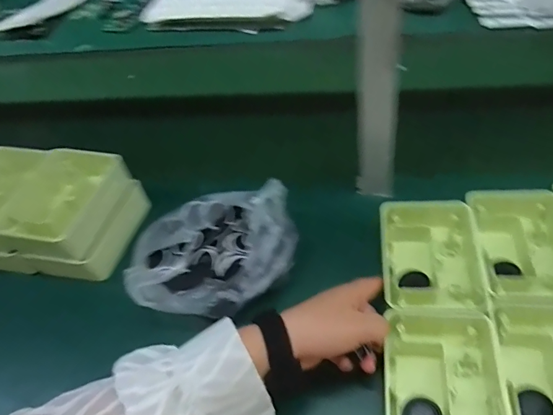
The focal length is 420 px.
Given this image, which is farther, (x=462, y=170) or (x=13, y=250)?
(x=462, y=170)

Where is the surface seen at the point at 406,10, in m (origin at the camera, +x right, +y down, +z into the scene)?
(0.279, -0.422, 0.879)

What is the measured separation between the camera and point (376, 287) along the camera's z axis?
442 millimetres

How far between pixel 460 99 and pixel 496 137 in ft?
0.28

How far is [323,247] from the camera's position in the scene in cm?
97.8

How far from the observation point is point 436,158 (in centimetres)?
68.0

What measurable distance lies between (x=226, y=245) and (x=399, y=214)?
224 millimetres

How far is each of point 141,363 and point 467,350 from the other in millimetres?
319

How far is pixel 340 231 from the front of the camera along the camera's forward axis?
38.38 inches

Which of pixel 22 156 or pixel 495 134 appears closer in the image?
pixel 22 156

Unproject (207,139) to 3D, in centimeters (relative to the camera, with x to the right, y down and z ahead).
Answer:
(-12.5, -12.5, 78.4)

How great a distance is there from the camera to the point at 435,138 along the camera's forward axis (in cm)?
68.3

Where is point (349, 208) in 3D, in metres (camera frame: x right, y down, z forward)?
(0.170, 0.002, 0.964)

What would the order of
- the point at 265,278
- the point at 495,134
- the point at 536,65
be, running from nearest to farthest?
the point at 265,278 → the point at 495,134 → the point at 536,65

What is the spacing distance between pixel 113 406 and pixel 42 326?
1.300ft

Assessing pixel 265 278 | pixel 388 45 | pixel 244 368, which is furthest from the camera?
pixel 265 278

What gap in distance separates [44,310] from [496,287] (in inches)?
24.62

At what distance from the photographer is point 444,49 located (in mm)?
873

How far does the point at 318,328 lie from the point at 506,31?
0.78 meters

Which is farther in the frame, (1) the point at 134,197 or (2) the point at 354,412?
(1) the point at 134,197

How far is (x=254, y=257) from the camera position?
49.4 centimetres

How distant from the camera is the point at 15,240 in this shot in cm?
53.9

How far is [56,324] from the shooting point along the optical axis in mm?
661
